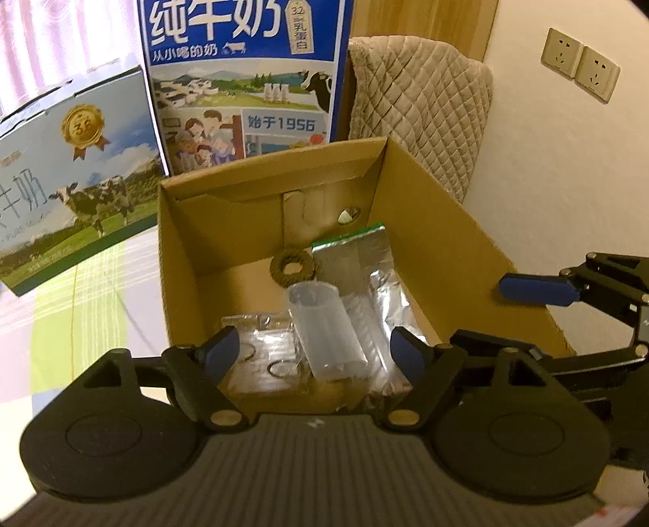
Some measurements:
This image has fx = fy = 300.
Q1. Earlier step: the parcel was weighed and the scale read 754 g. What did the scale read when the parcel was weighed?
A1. 754 g

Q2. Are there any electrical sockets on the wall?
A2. Yes, there are.

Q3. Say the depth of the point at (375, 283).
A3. Along the camera's viewing axis, the point at (375, 283) is 25.4 cm out.

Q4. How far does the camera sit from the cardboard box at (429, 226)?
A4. The camera is separated from the cardboard box at (429, 226) by 25.7 cm.

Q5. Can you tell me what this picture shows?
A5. A black gripper is positioned in front of an open cardboard box holding clear plastic packets, a translucent cup-like container and a brown ring, with printed milk boxes and a quilted chair back behind it.

